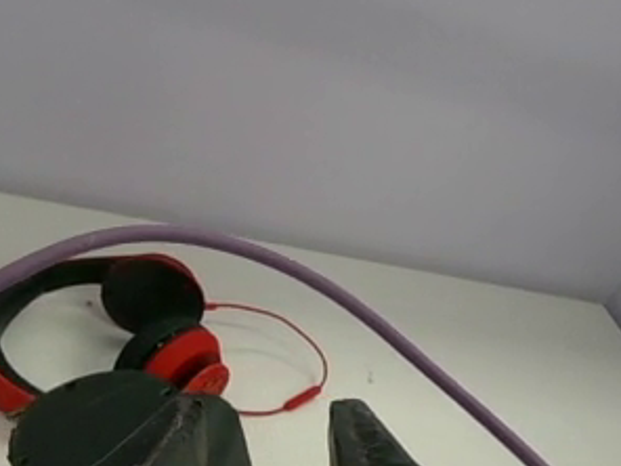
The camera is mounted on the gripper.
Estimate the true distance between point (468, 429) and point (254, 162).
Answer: It's about 34.0 cm.
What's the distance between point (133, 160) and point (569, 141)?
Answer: Looks like 48.0 cm.
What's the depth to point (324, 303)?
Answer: Point (324, 303) sits about 85.0 cm away.
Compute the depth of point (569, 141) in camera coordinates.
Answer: Looks like 93.5 cm.
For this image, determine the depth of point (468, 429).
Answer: It's roughly 79.0 cm from the lens.
